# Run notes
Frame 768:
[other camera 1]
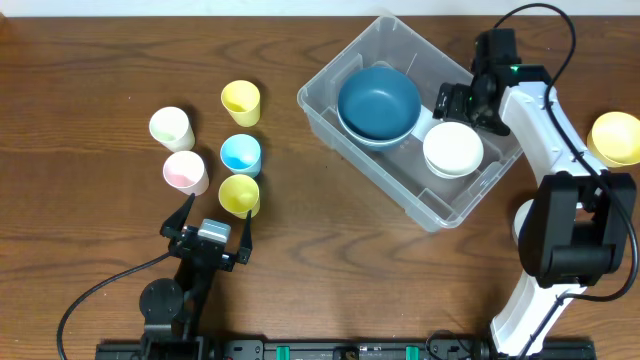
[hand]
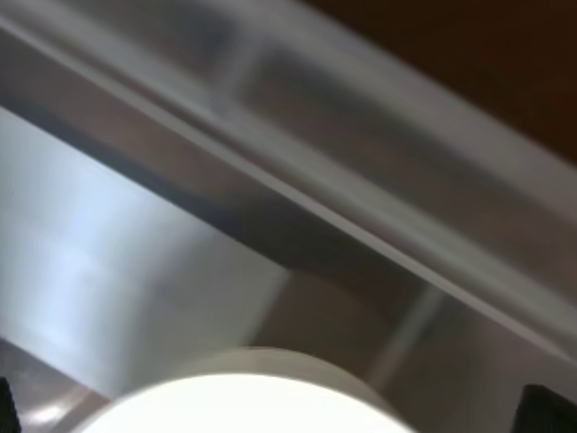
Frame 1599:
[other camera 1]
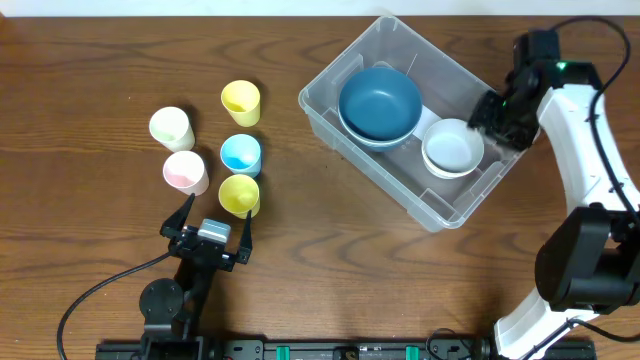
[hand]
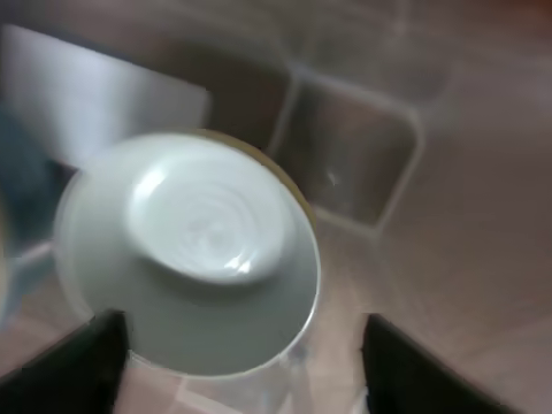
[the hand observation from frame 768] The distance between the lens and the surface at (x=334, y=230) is 170 mm.
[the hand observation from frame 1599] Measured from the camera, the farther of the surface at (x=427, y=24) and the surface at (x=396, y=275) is the surface at (x=396, y=275).
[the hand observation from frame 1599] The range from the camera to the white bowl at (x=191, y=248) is 208 mm.
